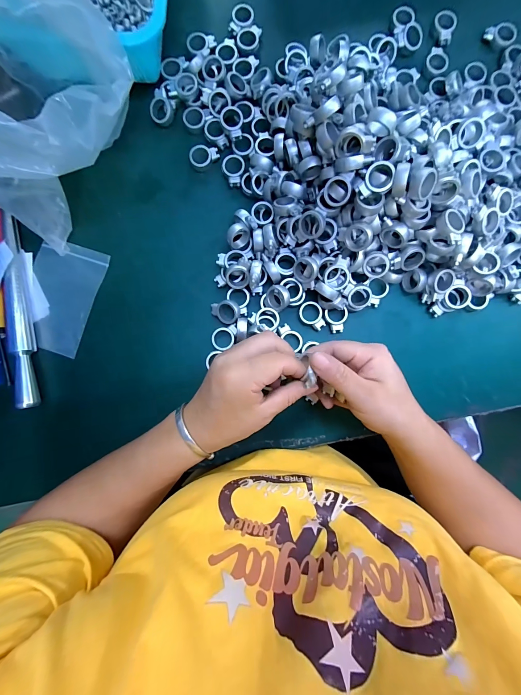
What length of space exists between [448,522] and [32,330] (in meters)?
0.47

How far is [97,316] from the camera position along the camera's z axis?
0.33 m

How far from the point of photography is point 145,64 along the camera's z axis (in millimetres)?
309

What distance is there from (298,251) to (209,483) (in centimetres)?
24.1

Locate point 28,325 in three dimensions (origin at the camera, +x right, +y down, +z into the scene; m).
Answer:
(-0.259, -0.025, 0.320)

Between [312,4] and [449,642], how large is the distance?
601 millimetres

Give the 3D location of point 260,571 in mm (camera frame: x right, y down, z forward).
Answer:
(0, 136, 173)

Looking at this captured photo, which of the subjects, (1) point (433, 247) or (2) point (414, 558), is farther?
(1) point (433, 247)

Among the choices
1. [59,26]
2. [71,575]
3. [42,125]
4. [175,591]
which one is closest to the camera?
[175,591]

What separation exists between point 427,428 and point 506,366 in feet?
0.57

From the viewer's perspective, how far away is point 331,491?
9.23 inches

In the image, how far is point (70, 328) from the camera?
325 millimetres

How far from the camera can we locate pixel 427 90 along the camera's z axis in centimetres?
33.4

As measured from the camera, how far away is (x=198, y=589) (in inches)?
5.96

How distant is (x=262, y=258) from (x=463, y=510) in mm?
306

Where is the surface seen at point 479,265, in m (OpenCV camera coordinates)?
(0.236, -0.089, 0.308)

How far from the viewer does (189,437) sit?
0.24 m

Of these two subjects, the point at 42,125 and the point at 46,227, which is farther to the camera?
the point at 46,227

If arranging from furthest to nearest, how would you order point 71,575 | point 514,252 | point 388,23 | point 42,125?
point 388,23 > point 514,252 > point 42,125 > point 71,575

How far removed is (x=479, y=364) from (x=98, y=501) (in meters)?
0.41

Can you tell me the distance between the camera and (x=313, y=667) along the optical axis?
0.13m

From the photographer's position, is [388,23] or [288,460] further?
[388,23]

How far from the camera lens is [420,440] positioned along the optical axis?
24.2cm
